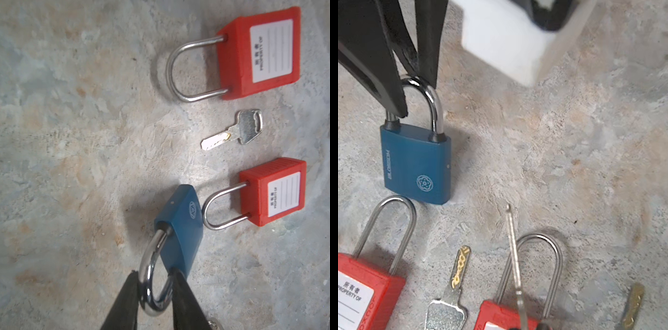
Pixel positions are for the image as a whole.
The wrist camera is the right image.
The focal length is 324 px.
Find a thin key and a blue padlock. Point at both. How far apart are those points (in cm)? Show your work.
Thin key: pixel (514, 250), depth ≈ 18.4 cm
Blue padlock: pixel (417, 163), depth ≈ 19.5 cm
Offset in the image plane ≈ 7.5 cm
Depth offset = 19.5 - 18.4 = 1.1 cm
Distance = √(offset in the image plane² + depth offset²) = √(7.5² + 1.1²) = 7.6 cm
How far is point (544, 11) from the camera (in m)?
0.073
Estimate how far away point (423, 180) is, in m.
0.197
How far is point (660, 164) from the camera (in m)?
0.198
